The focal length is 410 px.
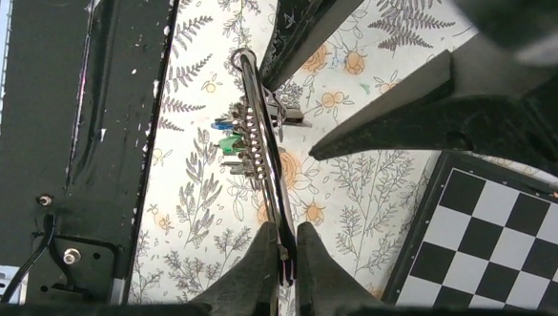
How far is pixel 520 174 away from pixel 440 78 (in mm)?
314

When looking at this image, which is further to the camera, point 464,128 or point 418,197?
point 418,197

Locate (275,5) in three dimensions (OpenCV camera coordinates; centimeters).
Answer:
(-0.3, -12.7, 35.1)

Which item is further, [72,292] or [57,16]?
[72,292]

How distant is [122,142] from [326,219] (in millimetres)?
194

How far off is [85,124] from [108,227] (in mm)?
92

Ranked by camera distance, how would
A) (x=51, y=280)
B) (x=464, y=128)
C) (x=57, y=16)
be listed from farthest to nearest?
(x=51, y=280), (x=57, y=16), (x=464, y=128)

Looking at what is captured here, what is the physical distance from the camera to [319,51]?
0.360 metres

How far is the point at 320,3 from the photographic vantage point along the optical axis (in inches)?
4.74

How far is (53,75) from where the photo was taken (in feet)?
1.127

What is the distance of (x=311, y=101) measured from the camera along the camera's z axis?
366 mm

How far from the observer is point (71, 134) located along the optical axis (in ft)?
1.154

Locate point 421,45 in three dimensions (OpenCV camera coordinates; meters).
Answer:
(0.126, -0.099, 0.365)

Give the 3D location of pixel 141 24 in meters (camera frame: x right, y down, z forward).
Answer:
(-0.112, -0.109, 0.345)

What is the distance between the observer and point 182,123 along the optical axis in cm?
36.1

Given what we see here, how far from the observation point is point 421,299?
0.382 metres

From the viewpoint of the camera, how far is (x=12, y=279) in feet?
1.170

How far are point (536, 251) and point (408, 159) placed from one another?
15.5cm

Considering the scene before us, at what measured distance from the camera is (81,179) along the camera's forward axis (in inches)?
14.14

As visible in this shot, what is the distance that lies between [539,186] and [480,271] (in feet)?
0.315

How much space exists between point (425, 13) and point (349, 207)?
18.4cm

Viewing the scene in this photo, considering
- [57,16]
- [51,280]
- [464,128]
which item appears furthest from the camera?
[51,280]

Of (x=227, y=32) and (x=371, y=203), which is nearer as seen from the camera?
(x=227, y=32)
